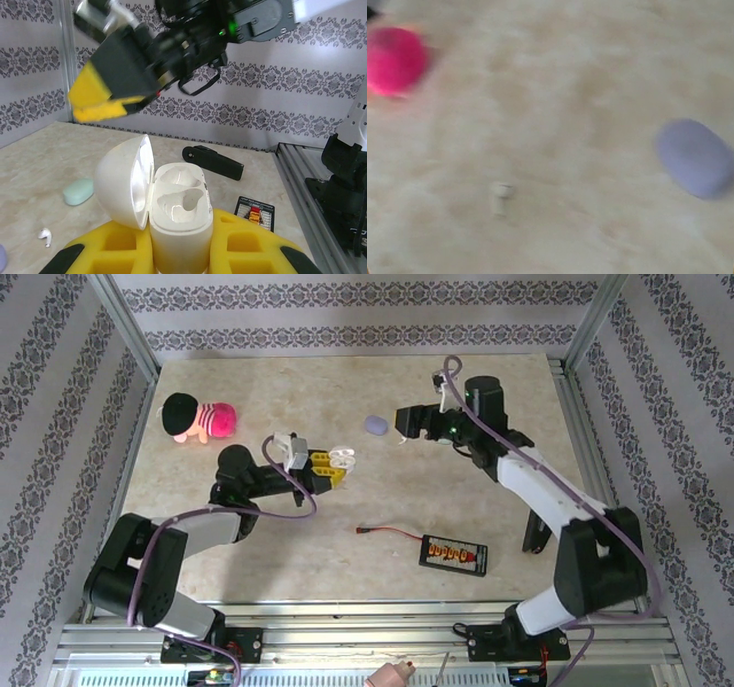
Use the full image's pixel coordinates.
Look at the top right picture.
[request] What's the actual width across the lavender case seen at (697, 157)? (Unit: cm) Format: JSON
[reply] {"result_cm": 4}
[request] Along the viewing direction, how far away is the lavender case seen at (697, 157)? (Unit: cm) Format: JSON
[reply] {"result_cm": 29}
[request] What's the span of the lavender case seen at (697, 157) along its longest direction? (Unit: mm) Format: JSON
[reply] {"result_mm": 61}
